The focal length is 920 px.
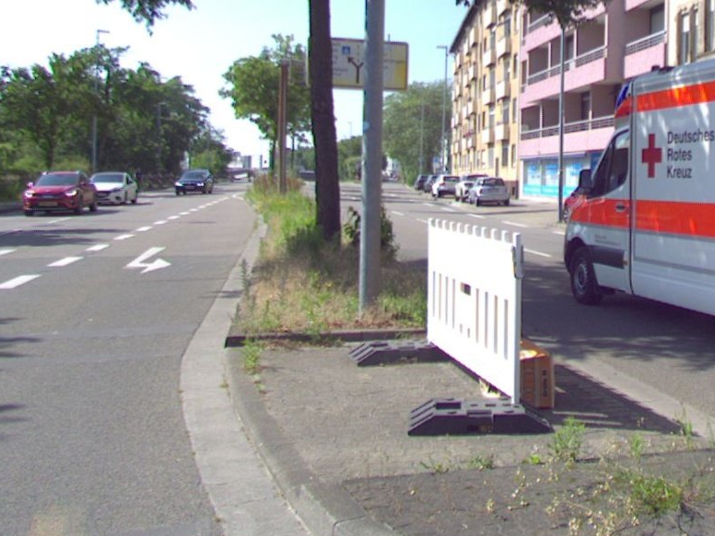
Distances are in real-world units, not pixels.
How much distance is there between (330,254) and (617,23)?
26.8 metres

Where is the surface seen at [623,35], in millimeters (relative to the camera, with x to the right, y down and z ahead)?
(11005, -9375, 36448)

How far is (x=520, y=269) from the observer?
5402 mm

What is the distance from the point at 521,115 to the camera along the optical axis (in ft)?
178

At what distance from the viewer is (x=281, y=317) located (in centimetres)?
875

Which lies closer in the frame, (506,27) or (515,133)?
(515,133)

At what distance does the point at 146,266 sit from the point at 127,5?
4.49 metres

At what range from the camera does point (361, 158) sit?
8.91 m

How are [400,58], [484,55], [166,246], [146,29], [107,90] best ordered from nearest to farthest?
[146,29], [166,246], [400,58], [484,55], [107,90]

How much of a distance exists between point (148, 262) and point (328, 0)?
5.63 m

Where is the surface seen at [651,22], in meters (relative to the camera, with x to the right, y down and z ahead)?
(12.21, -9.88, 36.26)

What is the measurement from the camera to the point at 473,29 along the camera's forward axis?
72636 millimetres

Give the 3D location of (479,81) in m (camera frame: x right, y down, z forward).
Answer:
(9.49, -14.07, 70.42)

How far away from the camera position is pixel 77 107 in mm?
57939

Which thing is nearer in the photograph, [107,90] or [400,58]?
[400,58]

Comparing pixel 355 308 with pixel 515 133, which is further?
pixel 515 133

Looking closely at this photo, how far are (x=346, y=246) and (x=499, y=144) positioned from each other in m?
46.4

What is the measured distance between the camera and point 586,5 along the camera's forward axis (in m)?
15.3

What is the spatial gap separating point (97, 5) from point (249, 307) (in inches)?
373

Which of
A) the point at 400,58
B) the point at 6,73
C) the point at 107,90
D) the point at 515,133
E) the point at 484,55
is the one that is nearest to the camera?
the point at 400,58

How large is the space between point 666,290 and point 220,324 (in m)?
4.54

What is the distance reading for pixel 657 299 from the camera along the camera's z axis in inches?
357

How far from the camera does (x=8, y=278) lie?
48.6 feet
